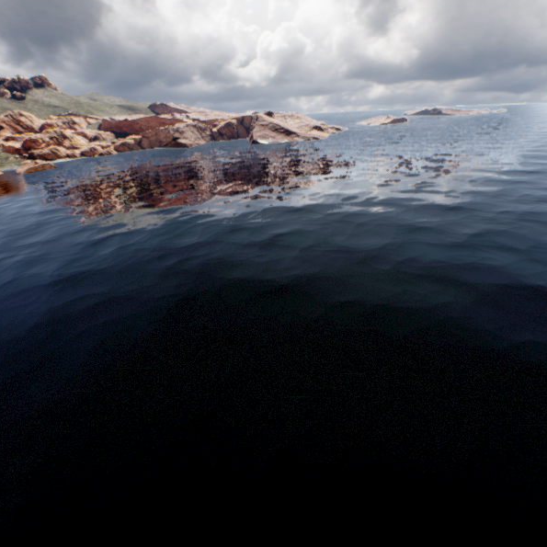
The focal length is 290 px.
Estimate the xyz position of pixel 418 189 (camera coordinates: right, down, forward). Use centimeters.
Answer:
(2262, -1303, 4558)

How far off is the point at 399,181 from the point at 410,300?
1453 inches

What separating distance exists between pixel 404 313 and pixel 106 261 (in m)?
27.5

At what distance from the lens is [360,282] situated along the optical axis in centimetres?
2329

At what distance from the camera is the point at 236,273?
25.7m

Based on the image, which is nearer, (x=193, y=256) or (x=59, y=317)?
(x=59, y=317)

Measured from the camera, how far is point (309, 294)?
2224 centimetres

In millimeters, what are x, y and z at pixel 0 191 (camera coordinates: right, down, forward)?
(-57454, -17225, 62276)

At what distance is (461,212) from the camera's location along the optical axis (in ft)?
117

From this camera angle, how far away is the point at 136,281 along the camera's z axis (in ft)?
83.7

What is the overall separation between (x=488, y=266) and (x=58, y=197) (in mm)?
66830

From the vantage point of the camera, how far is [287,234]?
32719mm

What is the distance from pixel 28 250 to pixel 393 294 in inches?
1502

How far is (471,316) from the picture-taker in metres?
19.0

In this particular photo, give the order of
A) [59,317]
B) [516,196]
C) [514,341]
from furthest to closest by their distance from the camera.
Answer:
[516,196], [59,317], [514,341]

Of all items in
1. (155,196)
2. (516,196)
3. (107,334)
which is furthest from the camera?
(155,196)

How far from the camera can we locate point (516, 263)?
2448 centimetres

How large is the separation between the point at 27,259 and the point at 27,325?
13934mm

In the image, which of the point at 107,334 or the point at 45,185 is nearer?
the point at 107,334

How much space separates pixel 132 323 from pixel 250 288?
8763 mm

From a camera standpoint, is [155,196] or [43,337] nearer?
[43,337]

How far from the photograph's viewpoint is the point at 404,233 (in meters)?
31.3

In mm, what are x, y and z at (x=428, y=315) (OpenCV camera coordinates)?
(10216, 2779, 19278)
